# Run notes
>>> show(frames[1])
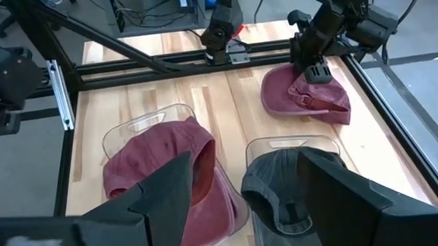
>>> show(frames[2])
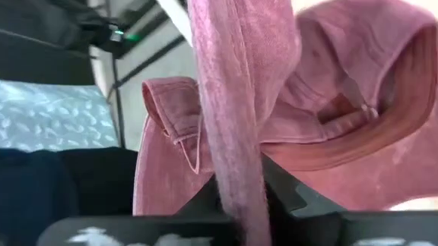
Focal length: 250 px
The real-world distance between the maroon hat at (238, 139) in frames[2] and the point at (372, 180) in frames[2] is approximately 0.23 meters.
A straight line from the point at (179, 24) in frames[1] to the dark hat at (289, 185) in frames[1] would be 1.56 meters long.
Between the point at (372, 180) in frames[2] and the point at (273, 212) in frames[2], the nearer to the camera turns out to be the point at (273, 212) in frames[2].
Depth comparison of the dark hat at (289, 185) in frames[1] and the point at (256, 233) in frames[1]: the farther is the dark hat at (289, 185) in frames[1].
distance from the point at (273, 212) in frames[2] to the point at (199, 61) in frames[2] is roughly 0.05 meters
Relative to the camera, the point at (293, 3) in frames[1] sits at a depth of 2.24 meters.
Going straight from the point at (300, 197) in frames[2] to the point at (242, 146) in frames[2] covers 0.02 meters.
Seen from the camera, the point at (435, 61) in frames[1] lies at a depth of 1.94 meters.
